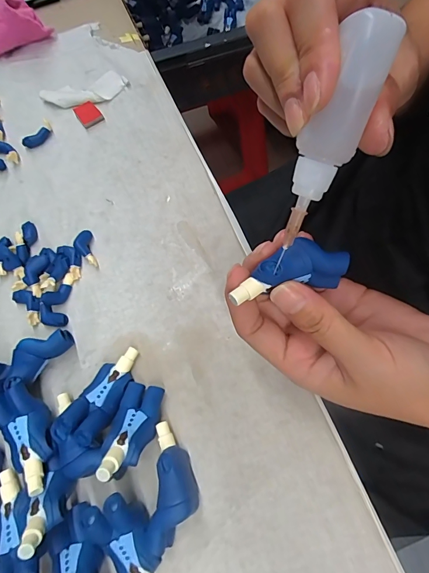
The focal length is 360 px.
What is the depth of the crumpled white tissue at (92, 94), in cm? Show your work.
Endpoints: (46, 103), (127, 79)
Physical span ~ 7.5 cm
Span in pixels = sqrt((127 - 46)**2 + (103 - 79)**2) = 84 px
Depth = focal length * physical span / span in pixels = 360 * 7.5 / 84 = 32.1 cm
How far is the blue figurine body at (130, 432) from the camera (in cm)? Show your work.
Endpoints: (150, 386), (108, 481)
Physical span ~ 5.6 cm
Span in pixels = sqrt((150 - 108)**2 + (481 - 386)**2) = 104 px
Depth = focal length * physical span / span in pixels = 360 * 5.6 / 104 = 19.4 cm
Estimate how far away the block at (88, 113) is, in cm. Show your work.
Endpoints: (82, 103), (95, 125)
Physical span ~ 2.1 cm
Span in pixels = sqrt((95 - 82)**2 + (125 - 103)**2) = 26 px
Depth = focal length * physical span / span in pixels = 360 * 2.1 / 26 = 29.1 cm
